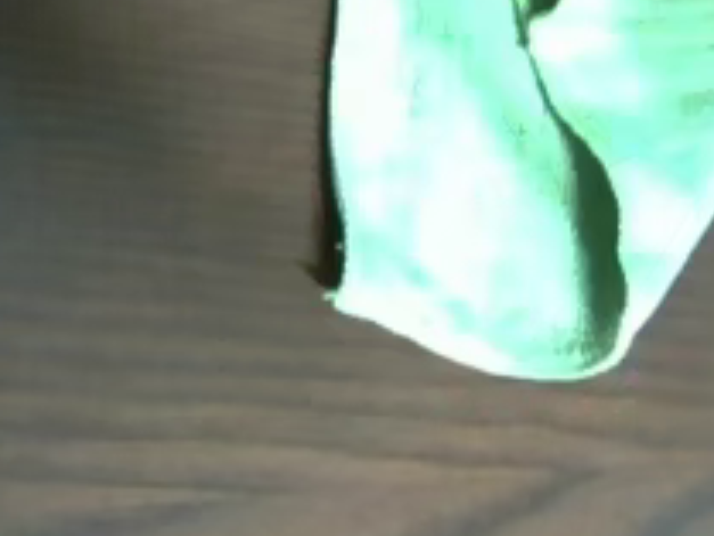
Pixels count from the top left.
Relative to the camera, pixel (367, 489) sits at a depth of 28.0 centimetres.
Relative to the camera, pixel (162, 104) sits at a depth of 26.2 centimetres.
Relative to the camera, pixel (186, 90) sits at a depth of 26.6 centimetres.
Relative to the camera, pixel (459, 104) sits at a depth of 30.9 centimetres.
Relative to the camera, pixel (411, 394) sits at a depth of 29.1 centimetres.
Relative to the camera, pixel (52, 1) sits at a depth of 25.0 centimetres.
